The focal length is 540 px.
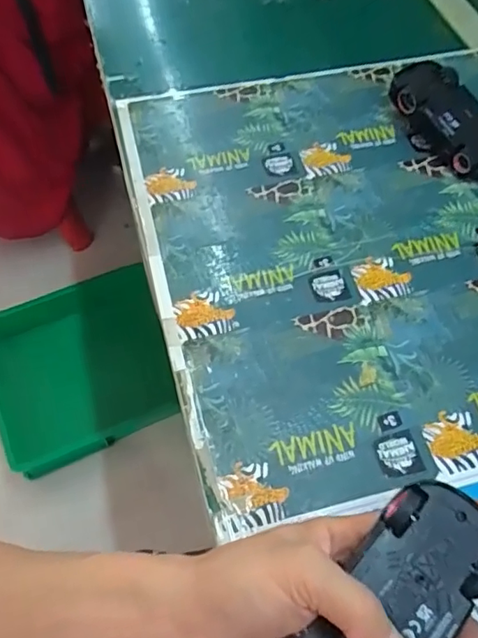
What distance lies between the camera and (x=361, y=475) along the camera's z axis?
0.344m

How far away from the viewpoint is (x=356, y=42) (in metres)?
0.742

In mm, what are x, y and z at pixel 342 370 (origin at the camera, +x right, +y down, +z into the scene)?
(75, 37, 383)

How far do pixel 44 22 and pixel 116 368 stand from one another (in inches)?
27.79

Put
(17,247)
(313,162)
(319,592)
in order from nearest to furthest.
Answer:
(319,592) → (313,162) → (17,247)

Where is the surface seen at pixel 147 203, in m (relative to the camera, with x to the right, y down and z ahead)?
(-0.079, -0.099, 0.471)

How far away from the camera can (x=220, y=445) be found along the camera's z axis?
1.160ft

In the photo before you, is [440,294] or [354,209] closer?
[440,294]

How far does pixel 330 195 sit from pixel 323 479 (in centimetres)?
25.1

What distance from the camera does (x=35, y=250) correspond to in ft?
4.505

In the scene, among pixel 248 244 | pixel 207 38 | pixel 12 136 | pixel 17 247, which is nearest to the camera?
pixel 248 244

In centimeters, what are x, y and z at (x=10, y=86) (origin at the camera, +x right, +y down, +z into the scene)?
(-46.6, -47.3, 113.0)

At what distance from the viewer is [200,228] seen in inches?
17.89

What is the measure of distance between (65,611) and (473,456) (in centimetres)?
26.4

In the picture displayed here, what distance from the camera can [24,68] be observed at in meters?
1.099

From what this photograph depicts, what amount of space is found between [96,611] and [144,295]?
1.024m

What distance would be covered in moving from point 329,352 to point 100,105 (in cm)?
102.4

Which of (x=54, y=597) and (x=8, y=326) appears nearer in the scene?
(x=54, y=597)

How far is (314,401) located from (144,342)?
94.6cm

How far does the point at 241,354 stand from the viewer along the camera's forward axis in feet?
1.282

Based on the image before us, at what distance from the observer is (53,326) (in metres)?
1.256

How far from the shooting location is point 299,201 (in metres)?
0.475

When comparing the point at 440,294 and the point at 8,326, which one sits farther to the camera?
the point at 8,326
